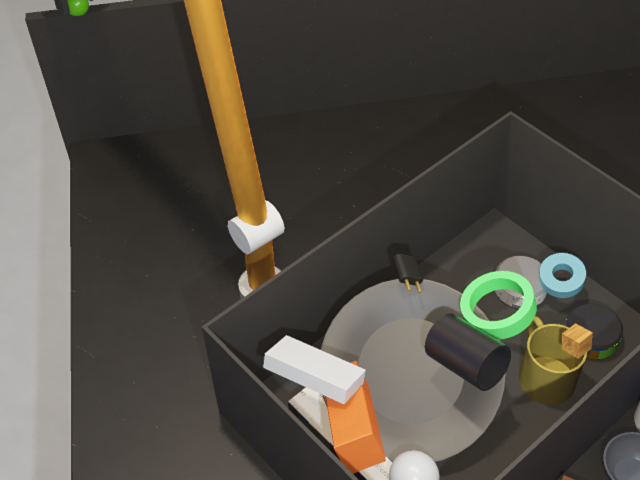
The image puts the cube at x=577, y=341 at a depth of 1.32 m.
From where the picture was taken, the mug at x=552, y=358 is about 1.43 m away.
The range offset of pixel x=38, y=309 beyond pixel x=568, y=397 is 0.94 m.
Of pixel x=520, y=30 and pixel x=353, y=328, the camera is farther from pixel x=520, y=30.
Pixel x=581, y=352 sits 1.33 m from the camera.
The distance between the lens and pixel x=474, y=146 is 1.45 m.
